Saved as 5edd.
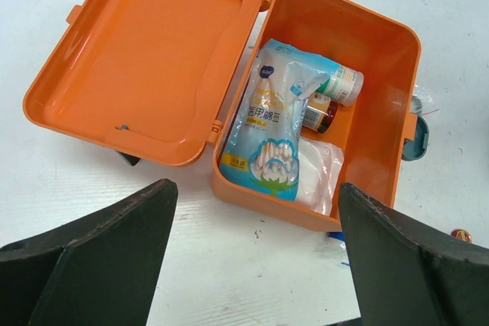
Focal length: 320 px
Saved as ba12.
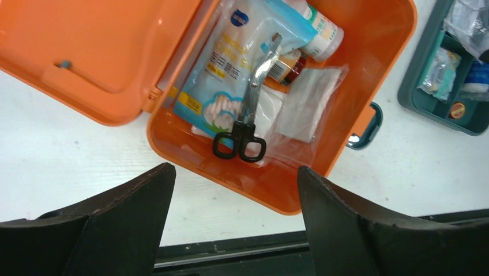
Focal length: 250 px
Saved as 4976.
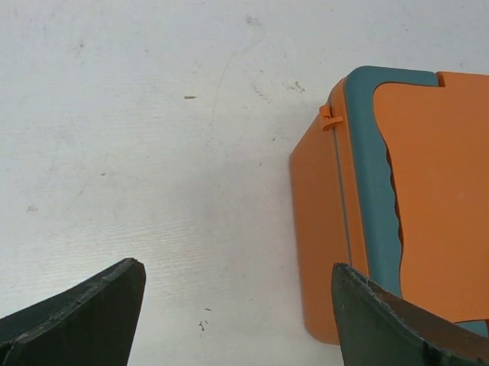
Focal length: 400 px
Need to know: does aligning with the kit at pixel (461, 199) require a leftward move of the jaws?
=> No.
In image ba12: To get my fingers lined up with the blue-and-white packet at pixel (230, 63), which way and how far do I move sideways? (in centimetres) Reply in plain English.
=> It's 0.9cm to the left.
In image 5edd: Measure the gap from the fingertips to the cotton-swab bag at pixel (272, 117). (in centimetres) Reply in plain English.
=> Roughly 20.5cm.
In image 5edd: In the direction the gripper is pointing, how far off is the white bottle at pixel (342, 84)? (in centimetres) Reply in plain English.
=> 22.7cm in the pointing direction.
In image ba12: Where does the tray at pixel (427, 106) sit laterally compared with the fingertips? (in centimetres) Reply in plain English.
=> Roughly 28.4cm to the right.
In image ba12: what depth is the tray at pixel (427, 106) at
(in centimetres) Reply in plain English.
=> Maybe 37.7cm.
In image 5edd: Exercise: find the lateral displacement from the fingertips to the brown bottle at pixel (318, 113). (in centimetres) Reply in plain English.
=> Should be 6.2cm to the right.
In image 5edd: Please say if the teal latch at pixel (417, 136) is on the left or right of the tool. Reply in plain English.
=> Right, that's it.
